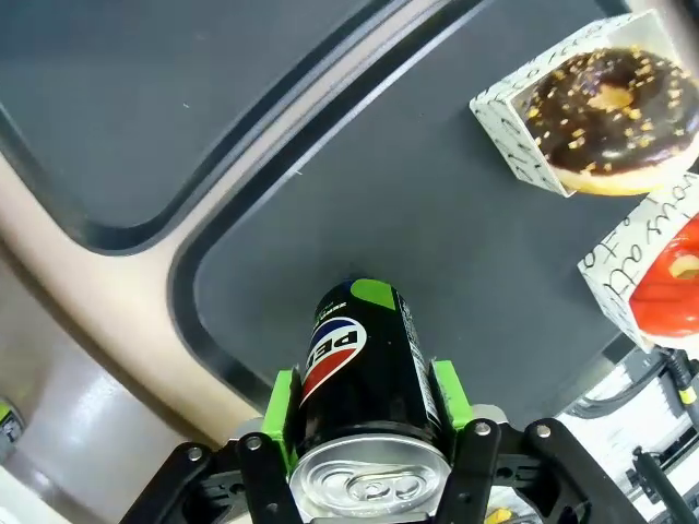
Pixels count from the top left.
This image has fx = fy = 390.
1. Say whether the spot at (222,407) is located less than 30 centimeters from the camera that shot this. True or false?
True.
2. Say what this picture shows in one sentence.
A gripper with green pads holds a black Pepsi can over a dark grey tray-like surface, with two doughnuts in patterned paper holders to the right.
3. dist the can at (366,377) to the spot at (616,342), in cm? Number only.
23.9
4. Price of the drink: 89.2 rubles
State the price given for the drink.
The drink's price is 89.2 rubles.
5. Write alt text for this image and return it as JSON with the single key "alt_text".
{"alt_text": "Black Pepsi can held between green gripper pads, with a chocolate-coated doughnut and a red-glazed doughnut at the right"}
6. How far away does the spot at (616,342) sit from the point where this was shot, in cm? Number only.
25.2
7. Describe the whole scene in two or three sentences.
A black gripper with green pads holds a black and green Pepsi can at the bottom of the view, above a dark grey surface divided by a beige rim. On the right are two doughnuts in white holders printed with handwriting-style text, one with dark icing and yellowish sprinkles and the other with red icing. Cables and other equipment are partly visible in the lower right corner.
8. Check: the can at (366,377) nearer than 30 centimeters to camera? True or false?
True.
